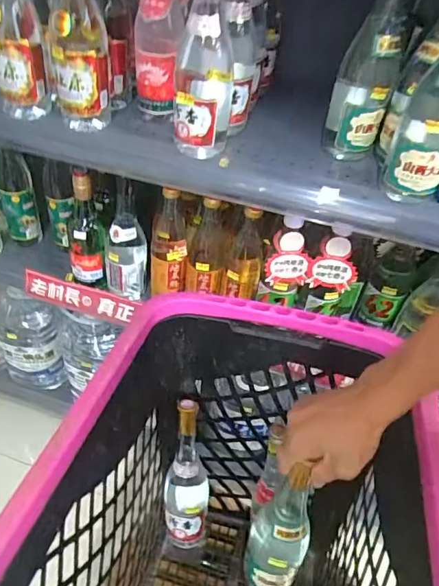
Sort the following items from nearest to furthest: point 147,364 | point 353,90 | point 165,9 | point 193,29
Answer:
point 193,29 → point 165,9 → point 353,90 → point 147,364

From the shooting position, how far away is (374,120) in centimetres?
60.5

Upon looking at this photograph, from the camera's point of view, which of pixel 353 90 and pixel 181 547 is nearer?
pixel 353 90

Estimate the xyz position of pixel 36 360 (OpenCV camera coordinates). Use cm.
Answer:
(-40.9, 14.9, 103.9)

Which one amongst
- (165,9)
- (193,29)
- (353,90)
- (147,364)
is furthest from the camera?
(147,364)

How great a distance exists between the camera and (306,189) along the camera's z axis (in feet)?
1.971

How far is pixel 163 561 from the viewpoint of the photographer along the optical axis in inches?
30.38

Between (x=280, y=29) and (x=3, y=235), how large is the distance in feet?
2.106

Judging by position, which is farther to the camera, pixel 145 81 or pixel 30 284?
pixel 30 284

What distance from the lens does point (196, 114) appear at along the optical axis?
0.568 metres

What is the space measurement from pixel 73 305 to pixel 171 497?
388 millimetres

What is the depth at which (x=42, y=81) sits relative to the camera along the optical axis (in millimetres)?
624

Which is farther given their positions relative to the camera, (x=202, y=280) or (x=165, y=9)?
(x=202, y=280)

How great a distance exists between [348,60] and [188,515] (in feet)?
2.391

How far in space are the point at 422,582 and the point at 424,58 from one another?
0.541 m

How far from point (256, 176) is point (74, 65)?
10.54 inches

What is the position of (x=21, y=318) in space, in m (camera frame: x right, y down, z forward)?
(-0.412, 0.052, 0.965)

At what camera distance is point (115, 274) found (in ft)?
2.746

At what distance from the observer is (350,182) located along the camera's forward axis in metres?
0.599

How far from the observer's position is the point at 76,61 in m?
0.569

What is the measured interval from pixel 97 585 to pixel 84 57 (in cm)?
62.4

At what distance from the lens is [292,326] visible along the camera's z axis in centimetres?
66.8

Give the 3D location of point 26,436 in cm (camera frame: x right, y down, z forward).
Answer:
(-52.9, 39.0, 128.1)
